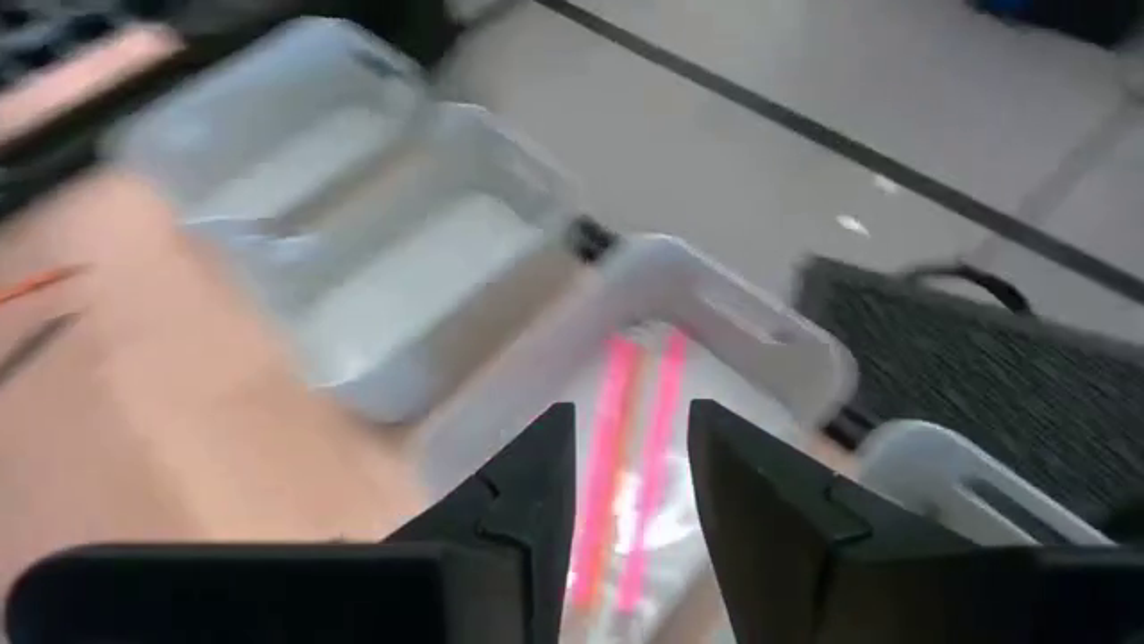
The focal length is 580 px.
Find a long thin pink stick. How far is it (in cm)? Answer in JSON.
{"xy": [621, 347], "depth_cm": 37.6}
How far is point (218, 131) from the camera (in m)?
0.461
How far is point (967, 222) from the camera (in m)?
1.430
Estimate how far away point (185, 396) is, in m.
0.397
